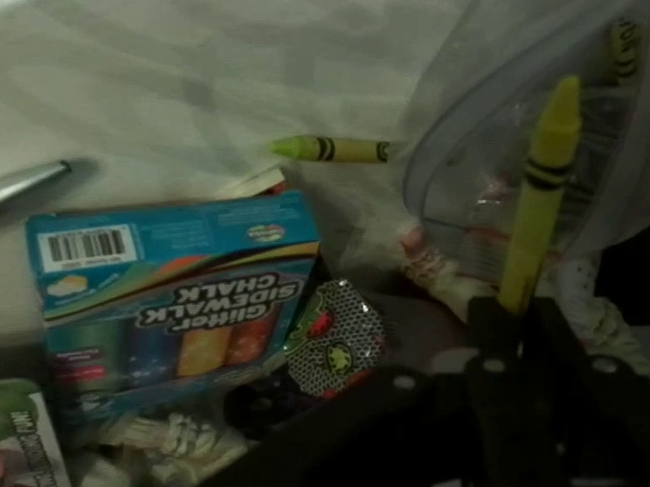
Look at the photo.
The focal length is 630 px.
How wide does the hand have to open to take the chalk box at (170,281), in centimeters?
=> 8.5 cm
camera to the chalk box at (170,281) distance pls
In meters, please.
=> 0.198 m
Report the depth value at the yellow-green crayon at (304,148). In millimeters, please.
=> 216 mm
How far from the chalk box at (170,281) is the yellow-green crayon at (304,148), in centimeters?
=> 6.3 cm
